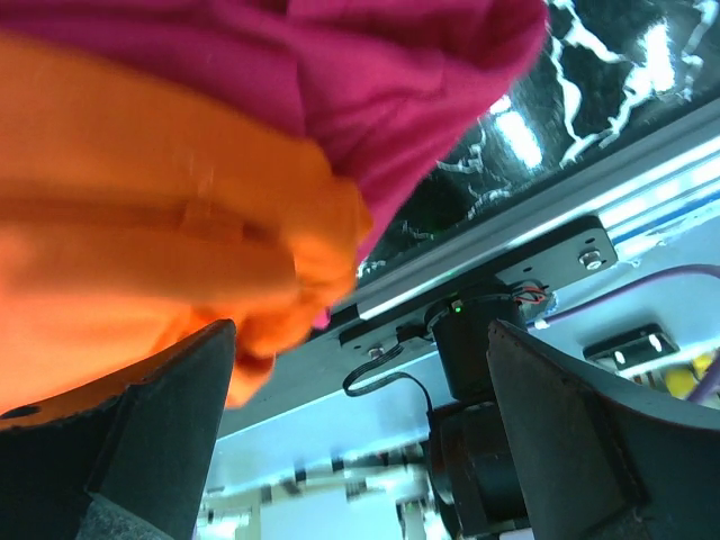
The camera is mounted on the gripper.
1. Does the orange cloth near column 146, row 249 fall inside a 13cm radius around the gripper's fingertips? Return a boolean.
true
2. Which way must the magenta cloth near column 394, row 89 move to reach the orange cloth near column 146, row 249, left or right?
left
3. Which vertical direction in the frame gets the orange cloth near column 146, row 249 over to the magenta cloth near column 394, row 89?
up
